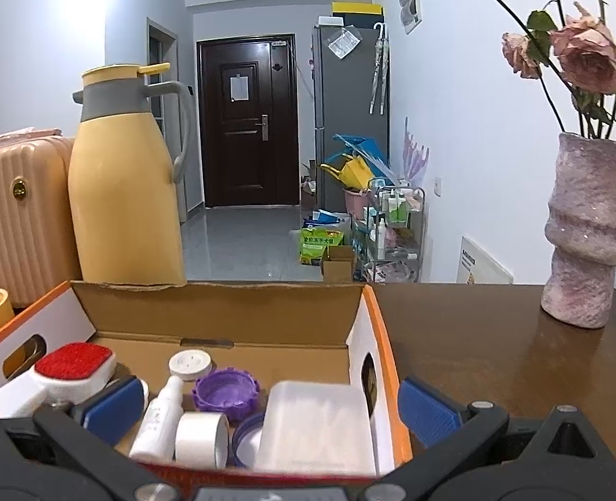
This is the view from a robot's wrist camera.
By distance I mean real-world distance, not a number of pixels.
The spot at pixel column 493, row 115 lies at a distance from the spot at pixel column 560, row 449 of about 1296mm.
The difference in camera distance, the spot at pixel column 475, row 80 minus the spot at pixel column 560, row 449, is 1168mm.
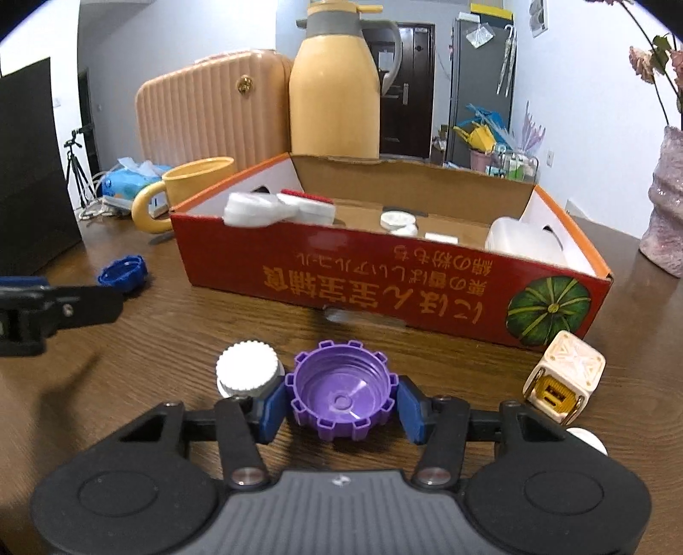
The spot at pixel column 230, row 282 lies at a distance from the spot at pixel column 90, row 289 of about 138mm.
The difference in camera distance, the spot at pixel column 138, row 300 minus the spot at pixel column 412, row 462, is 107mm.
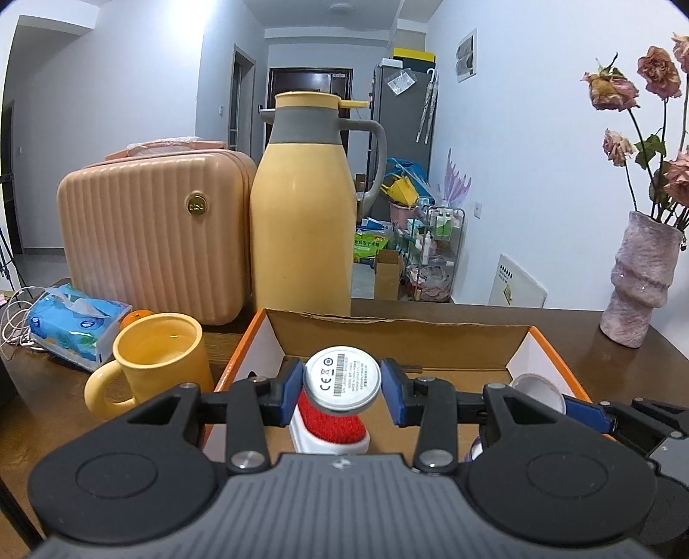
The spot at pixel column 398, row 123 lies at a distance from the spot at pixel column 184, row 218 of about 2699mm.
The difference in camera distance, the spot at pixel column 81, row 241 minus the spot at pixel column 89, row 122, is -1657mm.
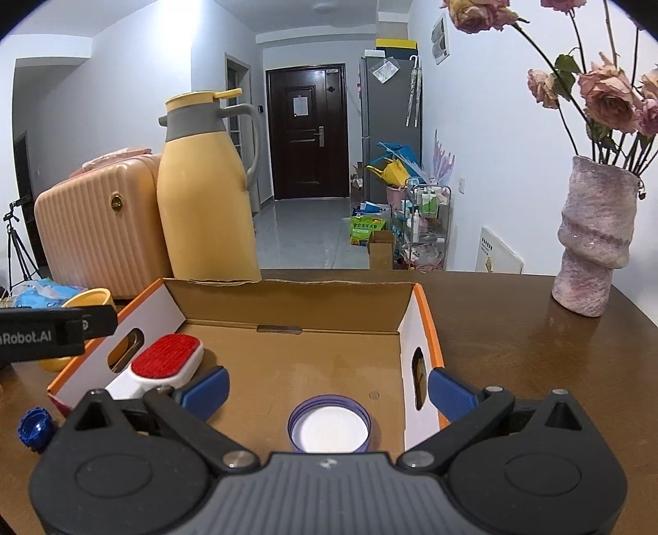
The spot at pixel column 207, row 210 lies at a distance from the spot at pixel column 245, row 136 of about 3770mm.
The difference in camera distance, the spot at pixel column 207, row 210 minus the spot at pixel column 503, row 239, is -726mm.
